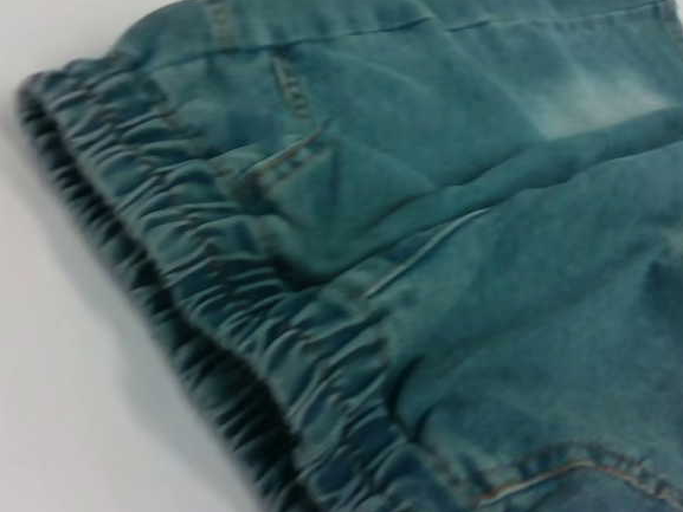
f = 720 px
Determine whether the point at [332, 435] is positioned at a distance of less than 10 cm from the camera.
no
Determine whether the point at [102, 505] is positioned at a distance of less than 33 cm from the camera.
yes
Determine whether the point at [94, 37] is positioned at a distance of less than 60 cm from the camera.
yes
